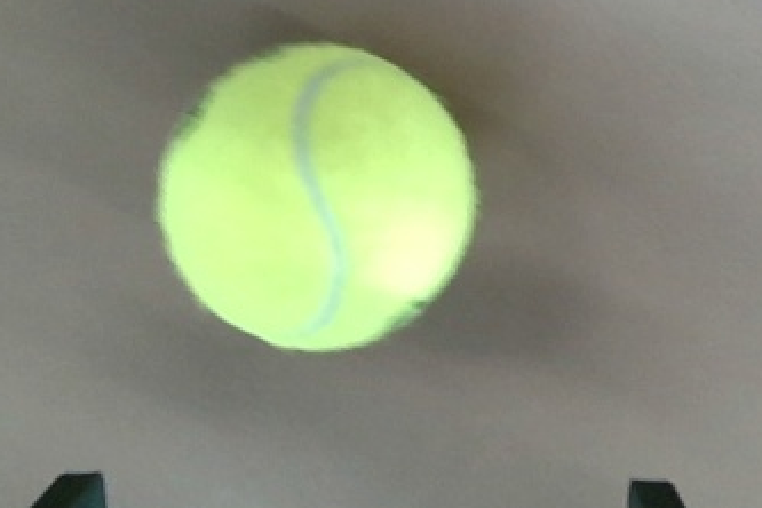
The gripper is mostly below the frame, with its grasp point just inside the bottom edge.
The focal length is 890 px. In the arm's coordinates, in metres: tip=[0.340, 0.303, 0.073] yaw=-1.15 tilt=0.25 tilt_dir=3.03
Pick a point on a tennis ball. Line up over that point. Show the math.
Tennis ball: pixel (319, 200)
Spot straight below the gripper: (429, 298)
Offset right in the image ≈ -0.014 m
Offset up in the image ≈ 0.050 m
Image right, in the arm's axes = (cos(yaw), sin(yaw)) = (cos(-1.15), sin(-1.15)) = (0.408, -0.913)
Image up, in the arm's axes = (-sin(yaw), cos(yaw)) = (0.913, 0.408)
Move = offset right × image right + offset up × image up = -0.014 × (0.408, -0.913) + 0.050 × (0.913, 0.408) = (0.040, 0.033) m
Goal = tip + move = (0.340, 0.303) + (0.040, 0.033) = (0.380, 0.336) m
Distance to move = √(0.040² + 0.033²) = 0.052 m
Already lined up (within 0.02 m)? 0.052 ≥ 0.02, so no
